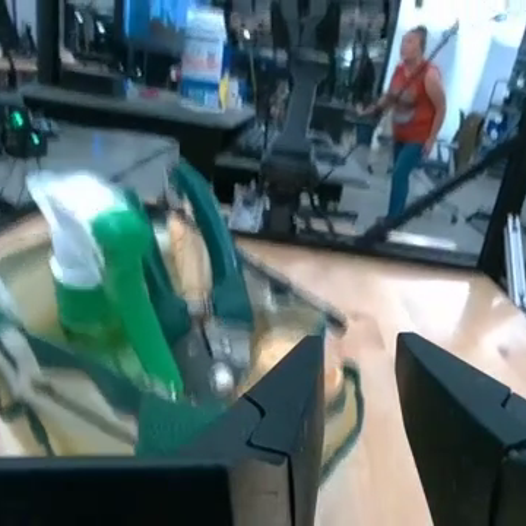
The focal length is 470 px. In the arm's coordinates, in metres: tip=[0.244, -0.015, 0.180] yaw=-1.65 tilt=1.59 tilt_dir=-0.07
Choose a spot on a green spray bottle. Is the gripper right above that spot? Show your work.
Green spray bottle: at (98, 228)
Going straight down, the gripper lands: below the image
Error right in the image ~ -0.081 m
Error up in the image ~ 0.050 m
Image right, in the arm's axes = (cos(yaw), sin(yaw)) = (cos(-1.65), sin(-1.65)) = (-0.079, -0.997)
Image up, in the arm's axes = (-sin(yaw), cos(yaw)) = (0.997, -0.079)
Move = error right * image right + error up * image up = -0.081 * (-0.079, -0.997) + 0.050 * (0.997, -0.079) = (0.056, 0.077) m
Goal = tip + move = (0.244, -0.015) + (0.056, 0.077) = (0.300, 0.062) m
Distance to move = sqrt(0.056**2 + 0.077**2) = 0.095 m
Lined up (within 0.02 m)? 0.095 >= 0.02, so no
